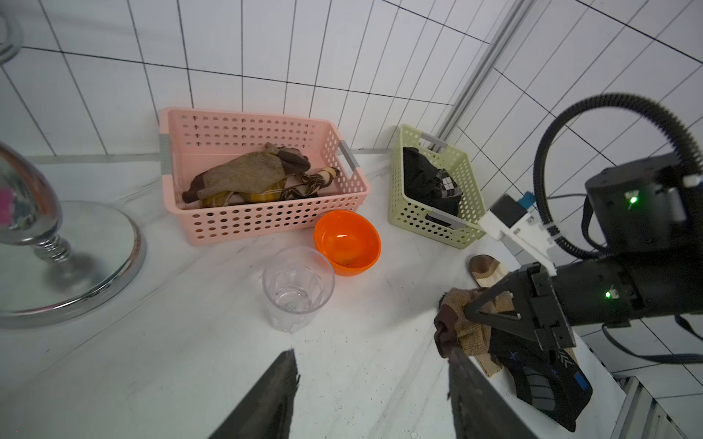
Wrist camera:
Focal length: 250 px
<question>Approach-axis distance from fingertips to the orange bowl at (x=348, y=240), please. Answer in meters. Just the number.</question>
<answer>0.312</answer>
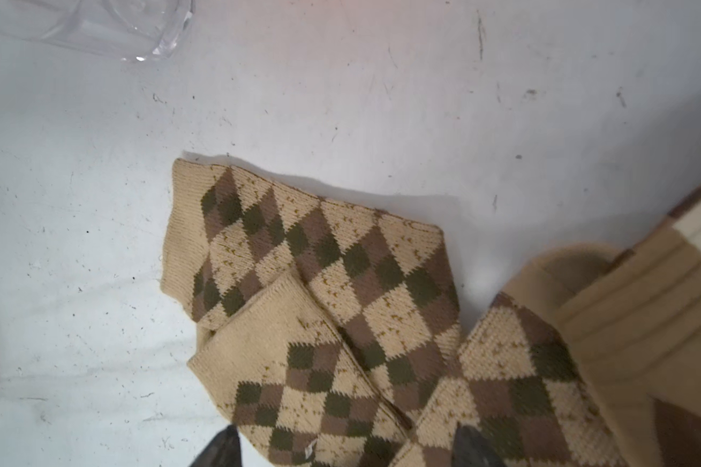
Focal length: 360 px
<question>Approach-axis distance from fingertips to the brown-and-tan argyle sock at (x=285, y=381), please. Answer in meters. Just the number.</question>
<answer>0.067</answer>
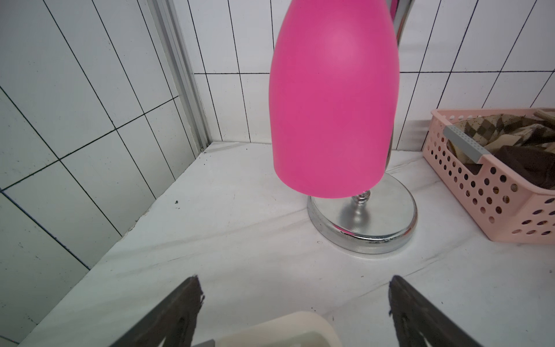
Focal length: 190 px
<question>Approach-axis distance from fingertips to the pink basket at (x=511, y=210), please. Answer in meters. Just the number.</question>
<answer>0.105</answer>
